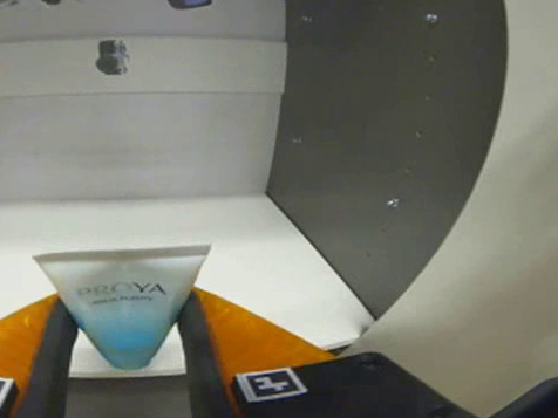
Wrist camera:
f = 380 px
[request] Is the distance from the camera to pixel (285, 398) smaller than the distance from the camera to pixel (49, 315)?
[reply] yes
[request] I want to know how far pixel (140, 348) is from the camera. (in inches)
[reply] 5.0
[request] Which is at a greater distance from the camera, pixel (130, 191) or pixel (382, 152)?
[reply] pixel (130, 191)
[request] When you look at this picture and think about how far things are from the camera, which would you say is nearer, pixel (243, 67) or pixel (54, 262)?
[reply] pixel (54, 262)
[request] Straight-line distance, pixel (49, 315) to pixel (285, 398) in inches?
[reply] 3.4
